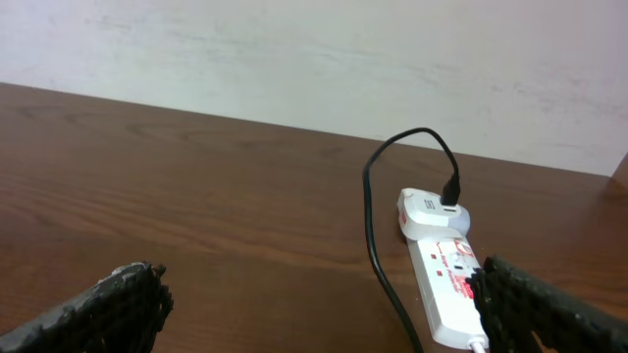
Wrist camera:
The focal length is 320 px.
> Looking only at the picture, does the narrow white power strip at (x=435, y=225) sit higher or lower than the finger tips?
higher
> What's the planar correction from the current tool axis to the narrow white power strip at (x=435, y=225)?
right: 5 inches, down: 5 inches
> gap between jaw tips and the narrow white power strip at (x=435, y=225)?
11 inches
